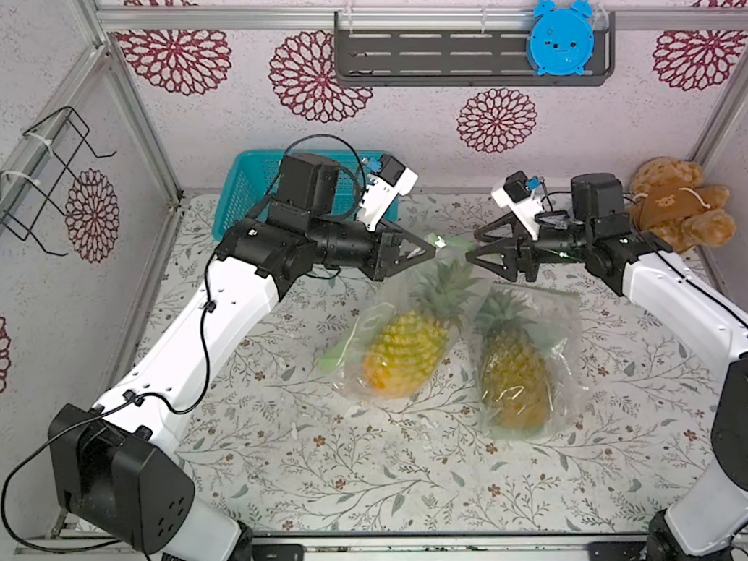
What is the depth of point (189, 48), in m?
1.007
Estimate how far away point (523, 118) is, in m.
1.147
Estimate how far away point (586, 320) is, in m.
1.023
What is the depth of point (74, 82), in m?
0.896
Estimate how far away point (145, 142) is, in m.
1.125
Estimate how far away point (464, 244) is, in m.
0.797
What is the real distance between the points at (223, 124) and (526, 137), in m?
0.654
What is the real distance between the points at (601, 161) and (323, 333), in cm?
73.8
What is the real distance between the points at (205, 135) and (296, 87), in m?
0.238
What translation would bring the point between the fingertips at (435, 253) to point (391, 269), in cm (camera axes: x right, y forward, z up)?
-5.6, -4.4, -1.9
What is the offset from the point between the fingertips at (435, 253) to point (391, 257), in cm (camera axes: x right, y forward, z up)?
-5.6, -7.5, -0.4
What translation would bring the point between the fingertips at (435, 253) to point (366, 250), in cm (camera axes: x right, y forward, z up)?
-8.6, -6.7, 0.5
